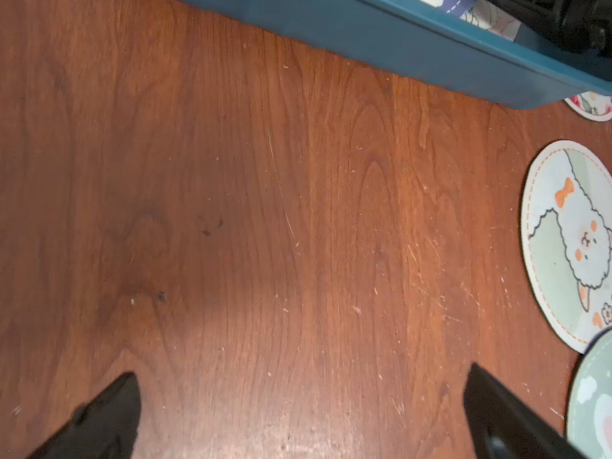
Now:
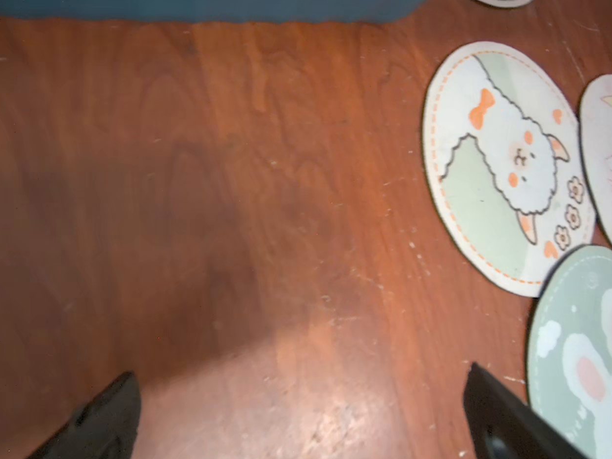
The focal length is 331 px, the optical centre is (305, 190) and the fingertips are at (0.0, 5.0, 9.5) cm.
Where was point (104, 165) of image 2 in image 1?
[330, 156]
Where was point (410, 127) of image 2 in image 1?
[514, 190]
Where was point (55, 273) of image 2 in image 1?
[293, 219]
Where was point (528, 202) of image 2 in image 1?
[586, 276]
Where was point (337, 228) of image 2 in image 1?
[456, 249]
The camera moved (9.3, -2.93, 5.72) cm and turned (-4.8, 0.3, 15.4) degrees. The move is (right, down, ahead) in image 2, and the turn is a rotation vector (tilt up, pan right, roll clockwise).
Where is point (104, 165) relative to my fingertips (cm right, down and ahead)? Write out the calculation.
Match in image 1: (330, 156)
Lens distortion: small
Without the rotation = (330, 156) rotated by (4.8, -0.3, -15.4) degrees = (315, 123)
Parallax in x = 315 − 104 = 211 px
Pixels from centre = 315 − 305 = 10 px
Depth = (focal length × move right − pixels from centre × move ahead) / parallax = (331 × 9.3 − 10 × 5.72) / 211 = (3078.3 − 57.2) / 211 = 3021.1 / 211 = 14.3 cm
Right of the camera = (x − centre x) × depth / focal length = (104 − 305) × 14.3 / 331 = -8.7 cm
Down from the camera = (y − centre y) × depth / focal length = (165 − 190) × 14.3 / 331 = -1.1 cm
From the fingertips = (right, down, depth) − fingertips = (-8.7, -1.1, 14.3) − (0.0, 5.0, 9.5) = (-8.7, -6.1, 4.8) cm
Between the fingers? no
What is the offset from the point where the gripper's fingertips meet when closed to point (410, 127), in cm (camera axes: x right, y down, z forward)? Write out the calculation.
Match in image 1: (514, 190)
Lens distortion: small
Without the rotation = (514, 190) rotated by (4.8, -0.3, -15.4) degrees = (503, 107)
Parallax in x = 503 − 410 = 93 px
Pixels from centre = 503 − 305 = 198 px
Depth = (focal length × move right − pixels from centre × move ahead) / parallax = (331 × 9.3 − 198 × 5.72) / 93 = (3078.3 − 1132.56) / 93 = 1945.74 / 93 = 20.9 cm
Right of the camera ≈ 6.6 cm
Down from the camera ≈ -3.8 cm
From the fingertips = (right, down, depth) − fingertips = (6.6, -3.8, 20.9) − (0.0, 5.0, 9.5) = (6.6, -8.8, 11.4) cm
Between the fingers? no
